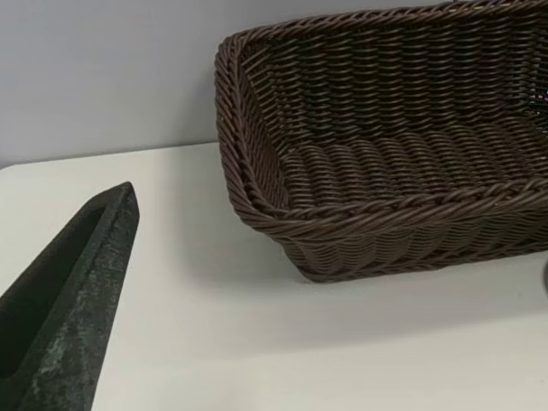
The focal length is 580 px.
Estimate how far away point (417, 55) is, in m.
0.44
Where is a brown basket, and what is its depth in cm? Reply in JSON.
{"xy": [421, 122], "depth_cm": 47.9}
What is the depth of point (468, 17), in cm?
42.9
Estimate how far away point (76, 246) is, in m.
0.10
